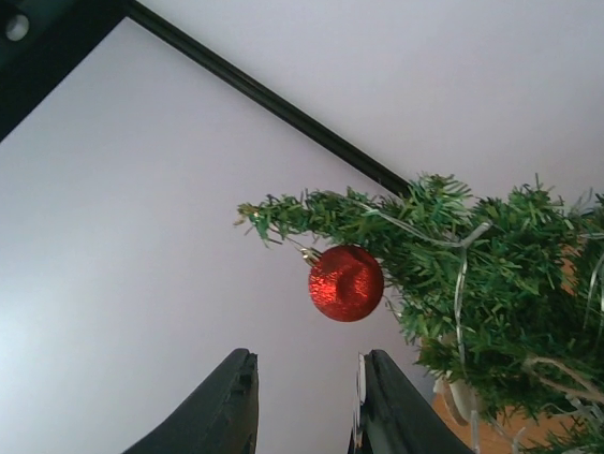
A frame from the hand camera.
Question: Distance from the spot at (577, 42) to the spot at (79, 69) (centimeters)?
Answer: 84.8cm

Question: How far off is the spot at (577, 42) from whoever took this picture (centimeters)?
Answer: 49.9cm

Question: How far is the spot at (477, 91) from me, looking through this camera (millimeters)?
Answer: 632mm

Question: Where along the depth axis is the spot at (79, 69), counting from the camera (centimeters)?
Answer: 82.8cm

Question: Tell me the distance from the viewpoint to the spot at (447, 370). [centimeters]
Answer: 30.9cm

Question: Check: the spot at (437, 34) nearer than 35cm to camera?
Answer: no

